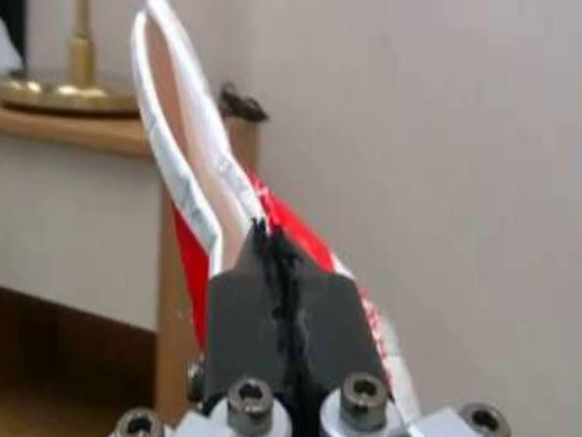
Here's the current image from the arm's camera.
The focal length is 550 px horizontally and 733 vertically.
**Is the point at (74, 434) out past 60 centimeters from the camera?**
yes

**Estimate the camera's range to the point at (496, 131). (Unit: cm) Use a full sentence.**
The camera is separated from the point at (496, 131) by 88 centimeters.

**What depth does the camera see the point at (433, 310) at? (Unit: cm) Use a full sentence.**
The camera is separated from the point at (433, 310) by 93 centimeters.

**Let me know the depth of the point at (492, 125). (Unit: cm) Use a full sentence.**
The point at (492, 125) appears at a camera distance of 88 centimeters.

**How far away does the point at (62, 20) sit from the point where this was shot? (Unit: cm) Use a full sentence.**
In camera coordinates, the point at (62, 20) has a depth of 101 centimeters.

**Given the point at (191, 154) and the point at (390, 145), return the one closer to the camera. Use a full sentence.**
Of the point at (191, 154) and the point at (390, 145), the lower depth value goes to the point at (191, 154).

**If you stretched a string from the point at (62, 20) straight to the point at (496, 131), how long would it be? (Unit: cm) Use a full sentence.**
In the real scene, the point at (62, 20) and the point at (496, 131) are separated by 78 centimeters, point to point.

